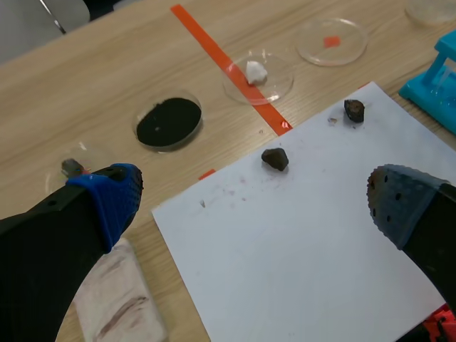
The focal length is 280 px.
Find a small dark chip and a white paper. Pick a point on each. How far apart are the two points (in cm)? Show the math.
Small dark chip: at (274, 157), depth ≈ 29.0 cm
White paper: at (283, 258), depth ≈ 25.6 cm
Offset across the image ≈ 9.5 cm
Depth offset = 29.0 − 25.6 = 3.4 cm
Total distance = √(offset across the image² + depth offset²) = √(9.5² + 3.4²) = 10.1 cm
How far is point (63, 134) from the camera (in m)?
0.367
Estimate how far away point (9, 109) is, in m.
0.405
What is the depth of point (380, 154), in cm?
29.2
